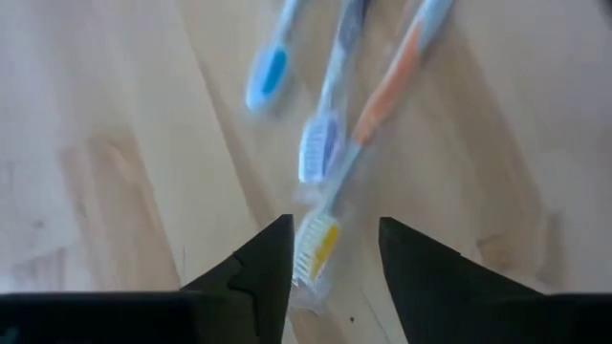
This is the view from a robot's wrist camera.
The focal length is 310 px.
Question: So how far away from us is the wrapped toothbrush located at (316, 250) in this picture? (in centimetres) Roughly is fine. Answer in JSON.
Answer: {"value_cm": 16}

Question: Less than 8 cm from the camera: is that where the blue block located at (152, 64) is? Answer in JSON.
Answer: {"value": null}

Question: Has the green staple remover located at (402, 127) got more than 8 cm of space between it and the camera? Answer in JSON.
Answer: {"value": null}

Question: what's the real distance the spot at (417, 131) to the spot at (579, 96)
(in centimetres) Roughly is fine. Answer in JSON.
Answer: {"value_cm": 8}

